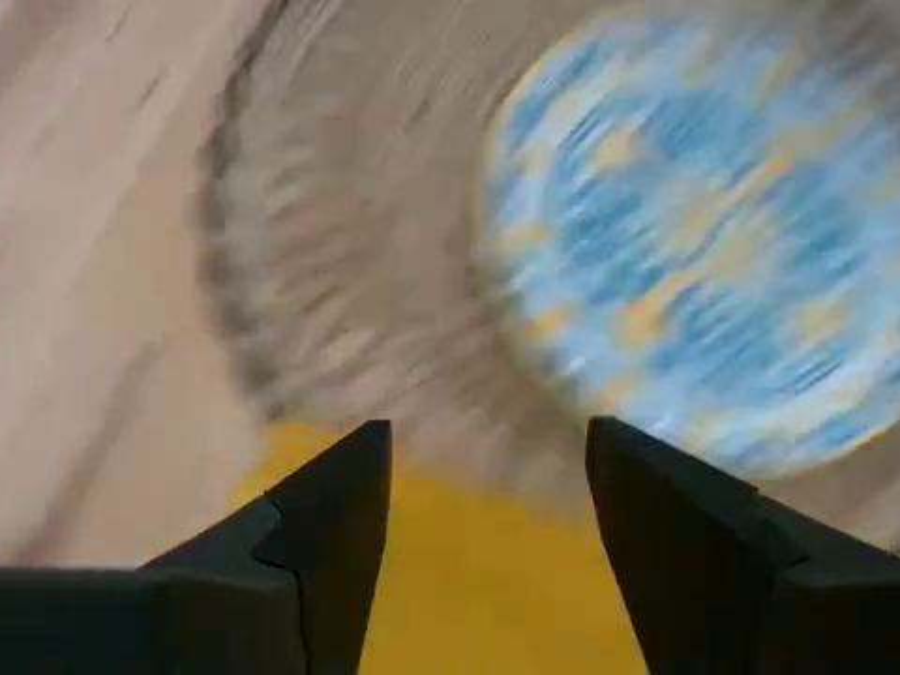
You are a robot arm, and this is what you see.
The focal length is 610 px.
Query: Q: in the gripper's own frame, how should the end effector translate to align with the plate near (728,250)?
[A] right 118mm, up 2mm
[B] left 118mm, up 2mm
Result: [A] right 118mm, up 2mm
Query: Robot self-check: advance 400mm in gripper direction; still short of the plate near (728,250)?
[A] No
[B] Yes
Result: [A] No
